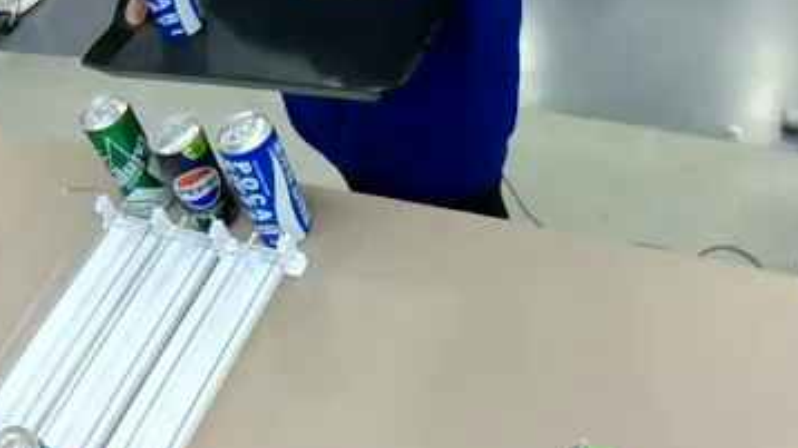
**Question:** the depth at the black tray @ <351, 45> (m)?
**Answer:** 0.742 meters

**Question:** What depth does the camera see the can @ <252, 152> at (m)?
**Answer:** 0.672 meters

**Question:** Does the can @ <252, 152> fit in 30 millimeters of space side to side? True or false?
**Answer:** False

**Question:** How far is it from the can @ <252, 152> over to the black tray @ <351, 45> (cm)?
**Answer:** 15.0 centimeters

